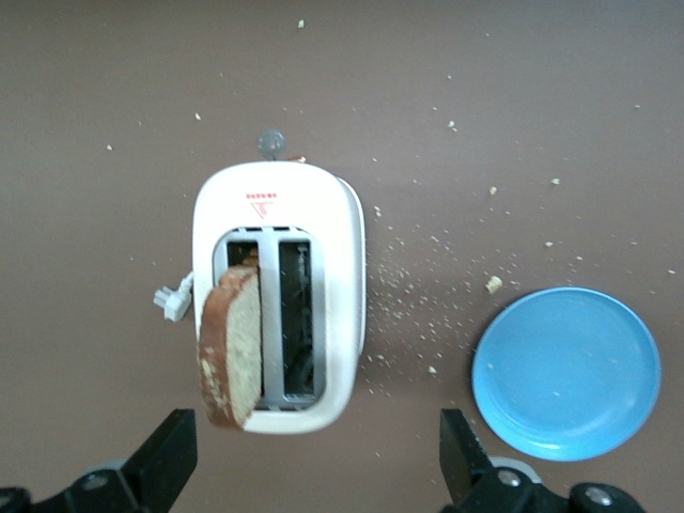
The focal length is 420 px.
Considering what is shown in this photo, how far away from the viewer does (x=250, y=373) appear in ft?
1.02

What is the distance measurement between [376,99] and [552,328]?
32.3cm

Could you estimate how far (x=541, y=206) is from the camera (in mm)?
459

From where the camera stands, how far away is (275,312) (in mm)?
332

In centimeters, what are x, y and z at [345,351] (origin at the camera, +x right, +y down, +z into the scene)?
(0.0, 7.1, 32.9)

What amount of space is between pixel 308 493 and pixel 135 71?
551mm

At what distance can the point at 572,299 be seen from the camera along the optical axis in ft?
1.49

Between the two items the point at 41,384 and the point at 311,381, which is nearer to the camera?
the point at 311,381

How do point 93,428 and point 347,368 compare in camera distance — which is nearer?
point 347,368

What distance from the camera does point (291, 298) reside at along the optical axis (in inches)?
13.32

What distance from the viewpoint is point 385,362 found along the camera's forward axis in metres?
0.49

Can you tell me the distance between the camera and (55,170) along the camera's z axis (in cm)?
49.8

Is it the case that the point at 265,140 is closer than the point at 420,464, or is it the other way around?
the point at 265,140

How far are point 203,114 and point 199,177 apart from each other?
0.07 meters

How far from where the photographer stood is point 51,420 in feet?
1.75

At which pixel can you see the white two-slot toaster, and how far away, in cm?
(342, 310), 32.5 cm

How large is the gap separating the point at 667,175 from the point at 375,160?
0.32 meters

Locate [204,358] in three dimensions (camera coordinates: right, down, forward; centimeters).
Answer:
(-8.8, 6.0, 25.7)
